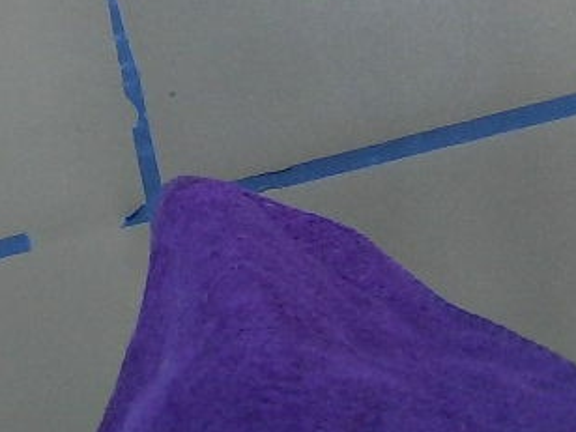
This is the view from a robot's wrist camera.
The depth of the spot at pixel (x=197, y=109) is 17 inches.
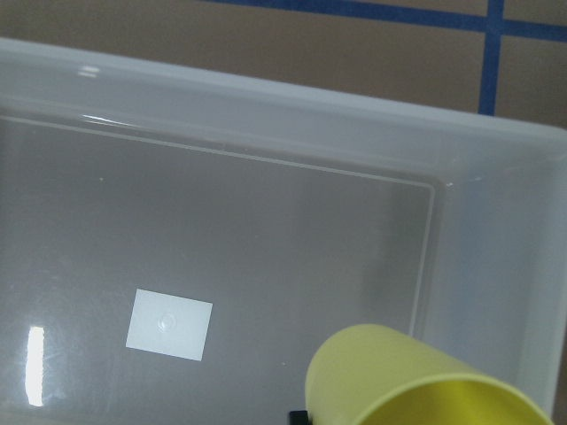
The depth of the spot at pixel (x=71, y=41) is 9 inches.
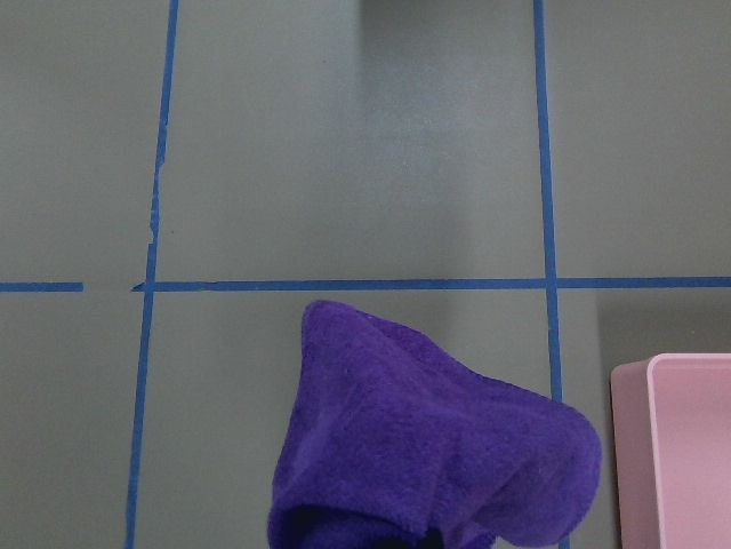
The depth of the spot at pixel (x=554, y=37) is 22 inches.
